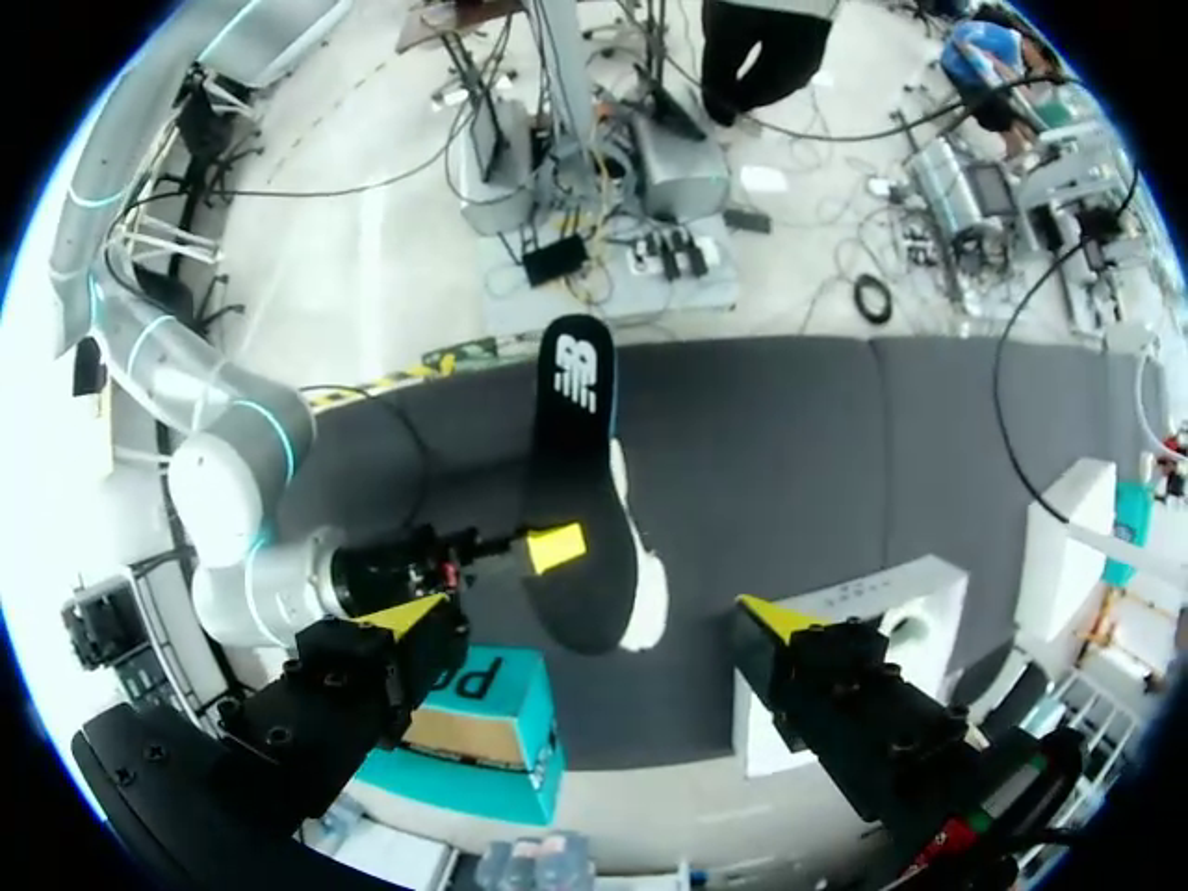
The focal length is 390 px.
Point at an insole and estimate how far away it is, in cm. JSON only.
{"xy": [574, 464], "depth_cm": 27.5}
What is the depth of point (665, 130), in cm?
82.3
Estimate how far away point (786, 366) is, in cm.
46.7
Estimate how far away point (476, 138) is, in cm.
83.0
